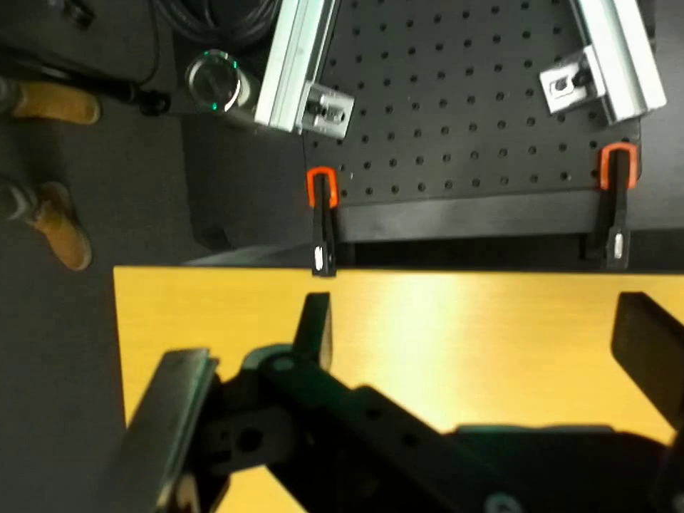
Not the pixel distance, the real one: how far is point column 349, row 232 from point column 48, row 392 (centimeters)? about 166.3 cm
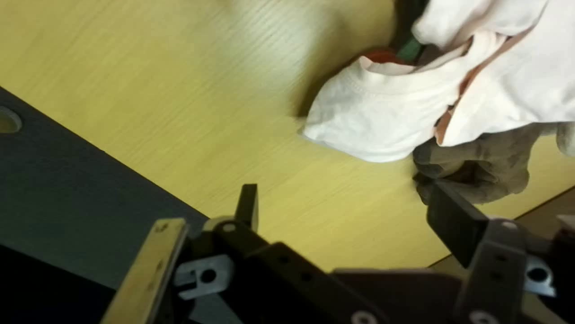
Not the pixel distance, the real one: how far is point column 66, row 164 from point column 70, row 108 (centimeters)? about 121.8 cm
